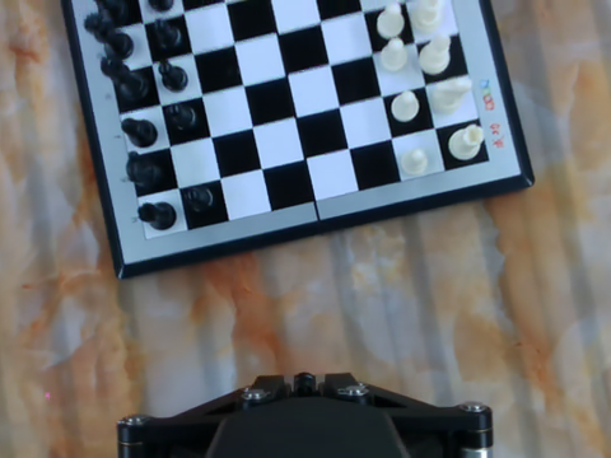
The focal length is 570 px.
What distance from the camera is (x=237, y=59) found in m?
0.301

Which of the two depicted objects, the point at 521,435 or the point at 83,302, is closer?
the point at 521,435

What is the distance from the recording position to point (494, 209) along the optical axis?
302 millimetres

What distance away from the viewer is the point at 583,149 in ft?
0.988

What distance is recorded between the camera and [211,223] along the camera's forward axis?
0.976 feet

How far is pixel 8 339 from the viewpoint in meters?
0.317

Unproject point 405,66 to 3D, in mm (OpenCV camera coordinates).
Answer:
(51, -83, 294)

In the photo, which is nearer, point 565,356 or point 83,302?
point 565,356

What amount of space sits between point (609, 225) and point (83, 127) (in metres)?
0.286

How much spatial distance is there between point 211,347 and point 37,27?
0.671ft

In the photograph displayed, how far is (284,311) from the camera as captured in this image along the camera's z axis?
30.7 cm

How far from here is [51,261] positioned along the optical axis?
31.8 cm

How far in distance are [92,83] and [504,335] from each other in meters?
0.253

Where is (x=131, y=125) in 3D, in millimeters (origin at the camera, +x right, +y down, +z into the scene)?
(-85, -51, 282)

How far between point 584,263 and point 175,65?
9.30 inches

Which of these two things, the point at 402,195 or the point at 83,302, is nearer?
the point at 402,195

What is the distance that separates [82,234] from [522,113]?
0.807 feet

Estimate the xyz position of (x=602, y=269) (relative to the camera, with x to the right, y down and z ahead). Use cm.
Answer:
(15.3, 2.1, 29.7)

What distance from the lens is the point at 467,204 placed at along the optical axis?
0.304 metres

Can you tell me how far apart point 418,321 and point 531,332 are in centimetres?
5.8

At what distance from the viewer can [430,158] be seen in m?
0.290
